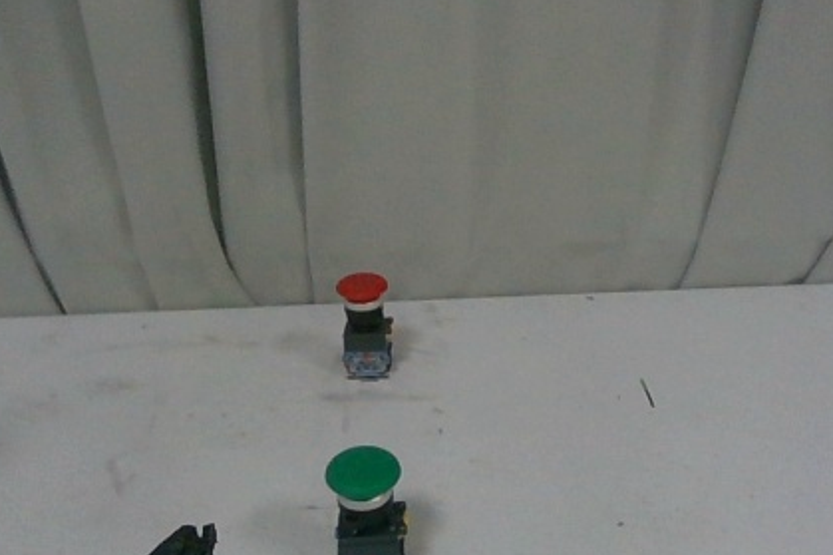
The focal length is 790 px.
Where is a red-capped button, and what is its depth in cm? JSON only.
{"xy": [362, 287], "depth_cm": 57.8}
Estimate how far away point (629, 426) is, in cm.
55.0
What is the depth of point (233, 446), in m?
0.542
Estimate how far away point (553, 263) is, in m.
0.693
